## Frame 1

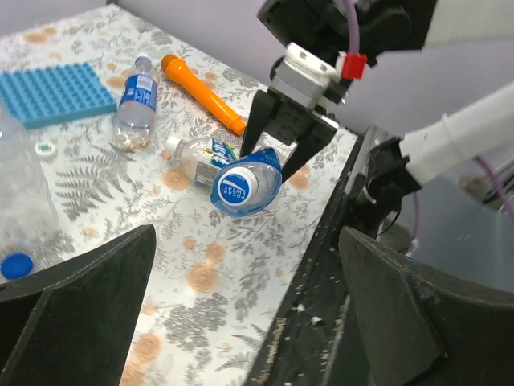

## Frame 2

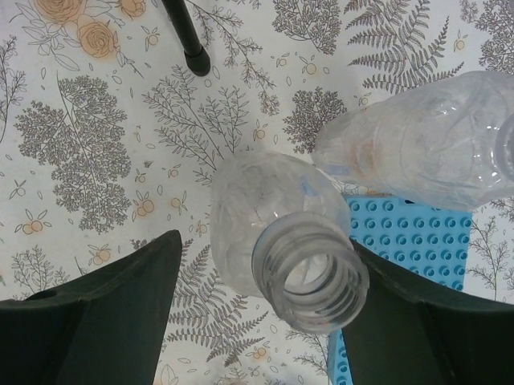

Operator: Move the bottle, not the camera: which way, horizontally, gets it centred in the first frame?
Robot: Right
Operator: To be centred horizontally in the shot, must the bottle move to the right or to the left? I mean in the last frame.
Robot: Left
